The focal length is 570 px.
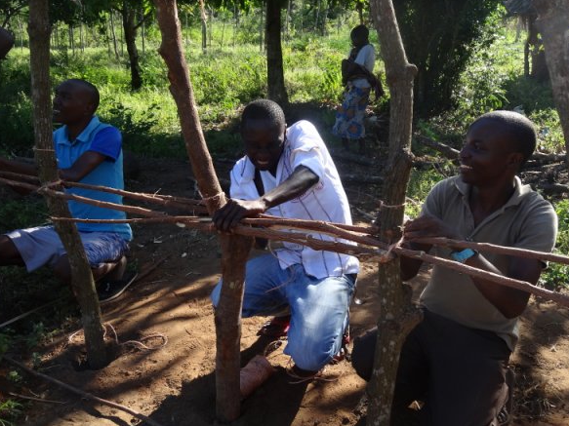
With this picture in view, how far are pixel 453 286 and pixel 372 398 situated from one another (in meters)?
0.61

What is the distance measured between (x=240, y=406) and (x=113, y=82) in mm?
11889

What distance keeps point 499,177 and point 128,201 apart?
3.99 meters

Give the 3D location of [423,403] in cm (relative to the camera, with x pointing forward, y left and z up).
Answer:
(256, -63, -86)

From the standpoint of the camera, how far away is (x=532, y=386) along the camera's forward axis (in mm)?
2663

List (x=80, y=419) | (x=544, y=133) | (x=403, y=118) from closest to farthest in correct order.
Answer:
(x=403, y=118), (x=80, y=419), (x=544, y=133)

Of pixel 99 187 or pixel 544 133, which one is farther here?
pixel 544 133

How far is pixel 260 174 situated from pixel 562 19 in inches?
60.9

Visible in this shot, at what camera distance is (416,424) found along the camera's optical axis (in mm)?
2406

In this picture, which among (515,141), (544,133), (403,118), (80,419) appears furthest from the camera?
(544,133)

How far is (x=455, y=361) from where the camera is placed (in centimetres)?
222

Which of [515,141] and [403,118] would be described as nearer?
[403,118]

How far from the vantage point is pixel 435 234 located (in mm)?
1811

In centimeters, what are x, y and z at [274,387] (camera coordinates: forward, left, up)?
(263, 5, -81)

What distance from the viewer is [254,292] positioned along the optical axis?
2.81 m

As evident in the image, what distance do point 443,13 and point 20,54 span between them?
1515 centimetres

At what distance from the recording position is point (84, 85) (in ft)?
11.1

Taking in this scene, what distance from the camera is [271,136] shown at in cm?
255

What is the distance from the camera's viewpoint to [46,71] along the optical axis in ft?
8.46

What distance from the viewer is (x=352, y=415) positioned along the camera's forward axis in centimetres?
246

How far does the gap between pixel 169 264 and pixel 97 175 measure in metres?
0.94

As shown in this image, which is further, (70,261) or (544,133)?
(544,133)

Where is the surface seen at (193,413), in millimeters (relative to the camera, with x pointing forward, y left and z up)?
(2500, 401, -887)
